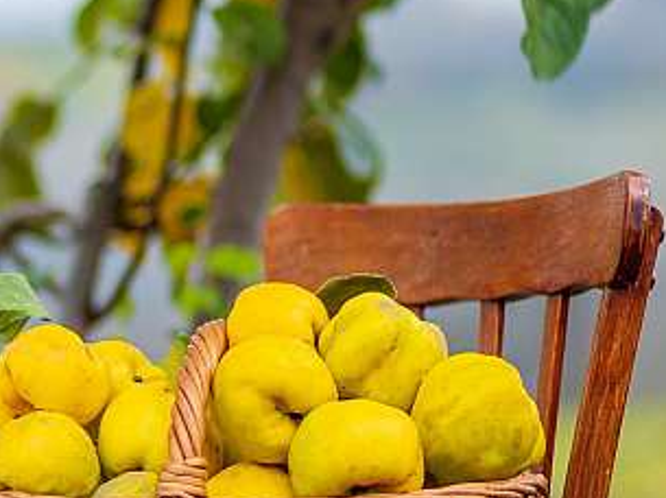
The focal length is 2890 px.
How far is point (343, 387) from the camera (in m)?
1.789
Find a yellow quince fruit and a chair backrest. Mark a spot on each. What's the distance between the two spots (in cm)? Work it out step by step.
Yellow quince fruit: at (354, 451), depth ≈ 171.1 cm
Chair backrest: at (501, 276), depth ≈ 211.6 cm
Offset across the image ≈ 19.9 cm
Depth offset = 211.6 - 171.1 = 40.5 cm
Total distance = √(offset across the image² + depth offset²) = √(19.9² + 40.5²) = 45.1 cm
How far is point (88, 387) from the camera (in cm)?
181.3
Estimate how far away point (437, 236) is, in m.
2.178
